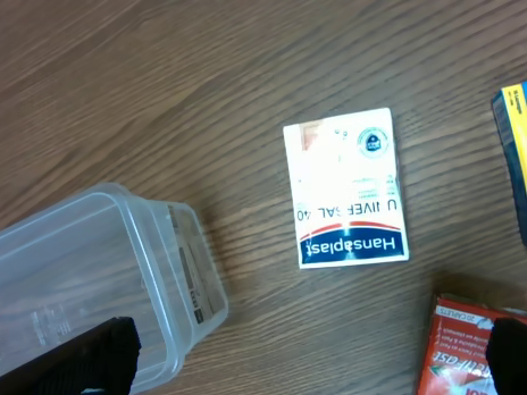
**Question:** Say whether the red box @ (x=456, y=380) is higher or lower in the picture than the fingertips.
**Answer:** lower

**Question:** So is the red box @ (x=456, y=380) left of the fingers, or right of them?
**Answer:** right

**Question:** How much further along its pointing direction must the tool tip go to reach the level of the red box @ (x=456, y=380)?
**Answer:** 106 mm

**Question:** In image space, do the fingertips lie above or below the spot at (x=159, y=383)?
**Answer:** above

